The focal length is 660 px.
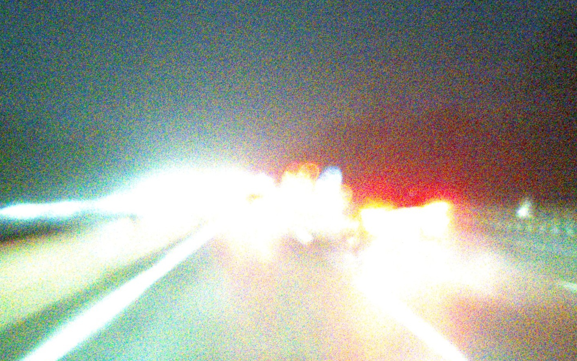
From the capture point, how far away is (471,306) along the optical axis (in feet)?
31.1

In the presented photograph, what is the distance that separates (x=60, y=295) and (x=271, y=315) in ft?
10.7

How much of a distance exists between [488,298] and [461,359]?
3.96 meters

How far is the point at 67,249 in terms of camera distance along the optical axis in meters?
10.6

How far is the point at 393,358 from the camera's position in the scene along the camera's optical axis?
6315mm

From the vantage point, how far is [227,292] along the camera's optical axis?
1071 cm

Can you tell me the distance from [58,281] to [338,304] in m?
4.23

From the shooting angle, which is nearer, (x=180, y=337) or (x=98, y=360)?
(x=98, y=360)

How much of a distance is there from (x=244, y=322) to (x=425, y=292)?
3816 millimetres

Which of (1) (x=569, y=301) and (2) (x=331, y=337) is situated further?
(1) (x=569, y=301)

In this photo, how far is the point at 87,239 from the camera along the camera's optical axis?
11.9m

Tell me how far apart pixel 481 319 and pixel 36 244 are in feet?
20.2

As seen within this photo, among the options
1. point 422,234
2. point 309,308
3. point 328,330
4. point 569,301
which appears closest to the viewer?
point 328,330

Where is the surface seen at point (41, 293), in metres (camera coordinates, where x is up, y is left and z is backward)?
(-1.46, 3.36, -8.86)

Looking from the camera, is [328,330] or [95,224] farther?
[95,224]

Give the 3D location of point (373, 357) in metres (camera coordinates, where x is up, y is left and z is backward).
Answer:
(-1.65, -0.83, -6.47)

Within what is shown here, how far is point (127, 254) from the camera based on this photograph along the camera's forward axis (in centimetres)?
1472

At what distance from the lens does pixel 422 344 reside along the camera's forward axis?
6.99m

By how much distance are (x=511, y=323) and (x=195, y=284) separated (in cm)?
522

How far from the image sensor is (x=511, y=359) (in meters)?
6.37

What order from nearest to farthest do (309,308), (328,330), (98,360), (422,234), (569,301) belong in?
(98,360)
(328,330)
(309,308)
(569,301)
(422,234)

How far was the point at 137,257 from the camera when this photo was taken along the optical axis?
15613mm

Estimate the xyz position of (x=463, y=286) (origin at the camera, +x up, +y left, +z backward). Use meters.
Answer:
(-1.80, -3.11, -11.76)
